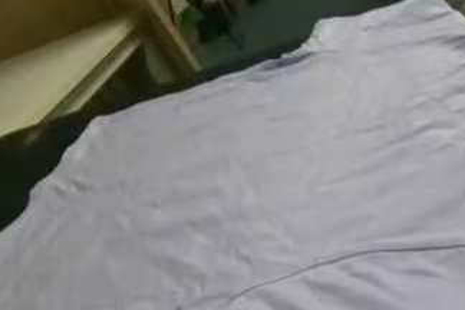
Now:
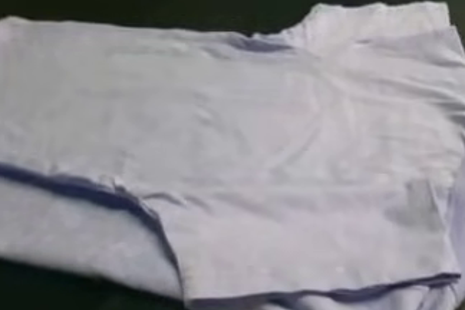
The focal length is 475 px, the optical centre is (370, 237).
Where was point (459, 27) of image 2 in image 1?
hidden
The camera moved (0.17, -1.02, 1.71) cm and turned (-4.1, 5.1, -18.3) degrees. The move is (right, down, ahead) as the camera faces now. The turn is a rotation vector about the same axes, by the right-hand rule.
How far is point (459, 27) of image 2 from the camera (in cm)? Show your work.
Same point in image 1: hidden, so can't triangulate
Depth by eye: about 48.7 cm
